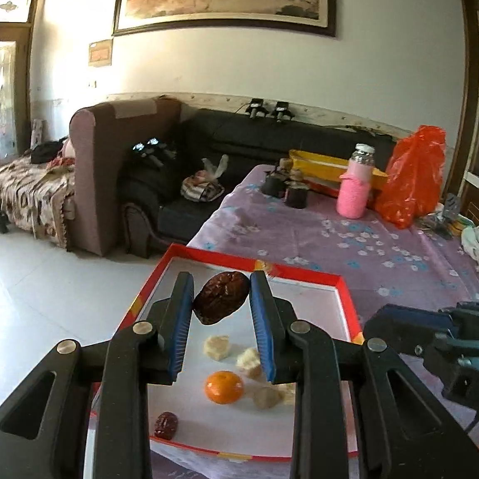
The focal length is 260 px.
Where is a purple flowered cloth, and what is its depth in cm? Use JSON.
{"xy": [379, 239], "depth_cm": 51.1}
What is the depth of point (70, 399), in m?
0.046
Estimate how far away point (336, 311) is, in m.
0.313
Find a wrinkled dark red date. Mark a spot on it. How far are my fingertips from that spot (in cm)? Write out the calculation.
Where the fingertips would meet: at (219, 279), depth ≈ 13.1 cm
Wrinkled dark red date: at (221, 300), depth ≈ 11.2 cm
Ahead = object depth - fingertip depth = 11.2 - 13.1 = -1.9 cm
Right of the fingertips ≈ 0.1 cm
Down from the fingertips ≈ 0.5 cm
Total distance = √(ahead² + right² + down²) = √((-1.9)² + 0.1² + 0.5²) = 2.0 cm
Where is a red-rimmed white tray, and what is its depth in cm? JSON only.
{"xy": [344, 302], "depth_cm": 31.2}
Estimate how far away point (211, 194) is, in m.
1.422
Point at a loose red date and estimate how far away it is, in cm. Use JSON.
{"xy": [165, 425], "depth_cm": 15.3}
